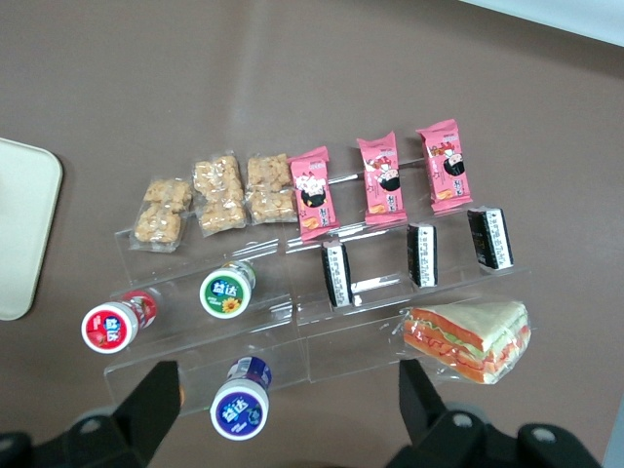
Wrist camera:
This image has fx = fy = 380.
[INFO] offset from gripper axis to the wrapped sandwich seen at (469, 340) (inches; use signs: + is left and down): [-6, 3]
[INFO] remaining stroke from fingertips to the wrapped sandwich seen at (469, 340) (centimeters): 21
